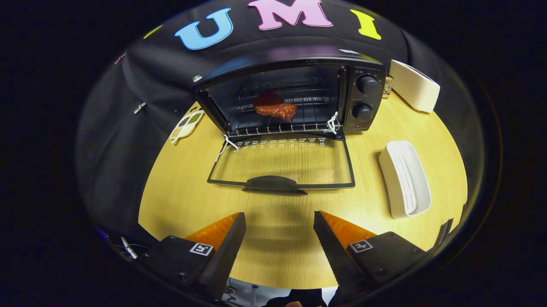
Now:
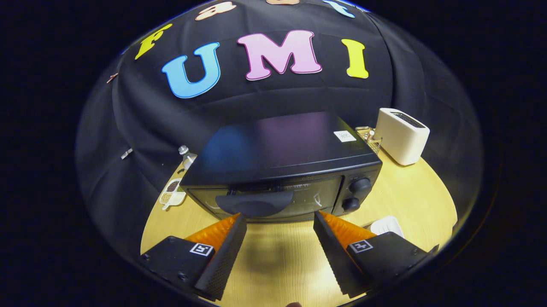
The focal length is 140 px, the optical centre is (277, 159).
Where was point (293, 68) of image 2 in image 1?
[304, 22]
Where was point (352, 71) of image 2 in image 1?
[364, 31]
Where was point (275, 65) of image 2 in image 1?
[287, 19]
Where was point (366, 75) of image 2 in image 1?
[378, 37]
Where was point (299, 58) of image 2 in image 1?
[309, 15]
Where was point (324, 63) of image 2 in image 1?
[335, 21]
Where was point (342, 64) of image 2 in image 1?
[353, 25]
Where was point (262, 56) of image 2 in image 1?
[273, 13]
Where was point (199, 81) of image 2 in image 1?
[213, 35]
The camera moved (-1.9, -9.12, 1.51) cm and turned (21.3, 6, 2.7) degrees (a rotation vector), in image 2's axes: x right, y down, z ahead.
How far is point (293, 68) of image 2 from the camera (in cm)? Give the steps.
Match in image 1: (304, 22)
Lens distortion: too large to triangulate
Depth ≈ 52.1 cm
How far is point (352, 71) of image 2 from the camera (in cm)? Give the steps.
Match in image 1: (364, 31)
Lens distortion: too large to triangulate
Depth ≈ 52.1 cm
